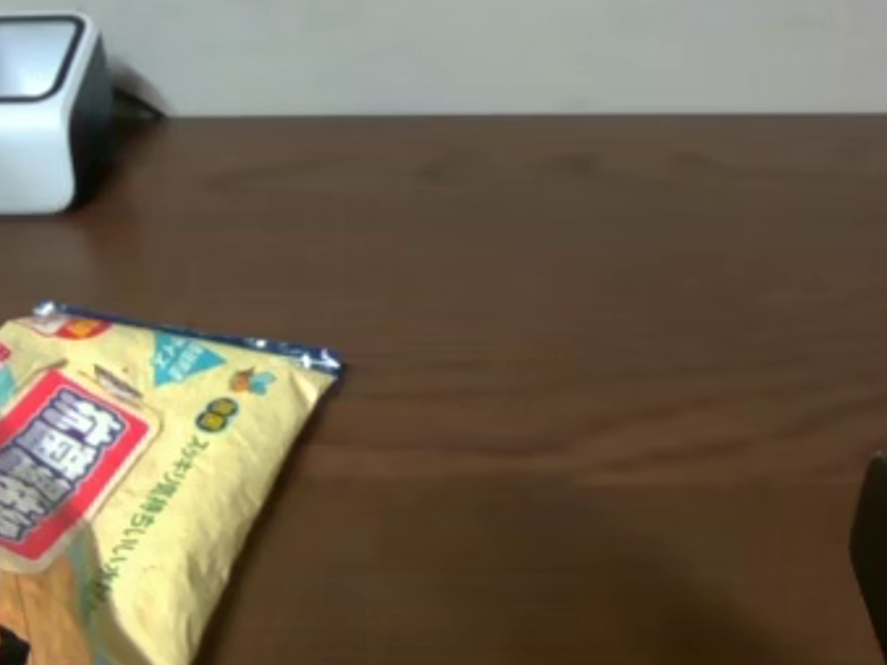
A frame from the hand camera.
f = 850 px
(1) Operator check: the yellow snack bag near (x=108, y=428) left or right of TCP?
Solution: left
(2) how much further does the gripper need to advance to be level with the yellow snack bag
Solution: 16.6 centimetres
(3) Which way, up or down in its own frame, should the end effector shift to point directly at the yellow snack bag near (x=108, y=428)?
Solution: down
